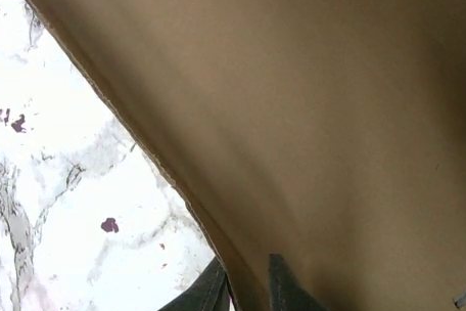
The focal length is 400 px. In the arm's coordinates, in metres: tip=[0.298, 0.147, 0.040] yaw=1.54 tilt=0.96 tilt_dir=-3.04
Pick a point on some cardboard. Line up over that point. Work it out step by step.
Cardboard: pixel (378, 124)
Where the gripper would land: (267, 260)
Error right in the image ≈ 0.048 m
Error up in the image ≈ 0.057 m
Image right, in the arm's axes = (cos(yaw), sin(yaw)) = (cos(1.54), sin(1.54)) = (0.031, 1.000)
Image up, in the arm's axes = (-sin(yaw), cos(yaw)) = (-1.000, 0.031)
Move = error right × image right + error up × image up = 0.048 × (0.031, 1.000) + 0.057 × (-1.000, 0.031) = (-0.056, 0.050) m
New position = tip + move = (0.298, 0.147) + (-0.056, 0.050) = (0.242, 0.197) m
Length of the move = √((-0.056)² + 0.050²) = 0.075 m
Already lined up (within 0.02 m)? 0.075 ≥ 0.02, so no
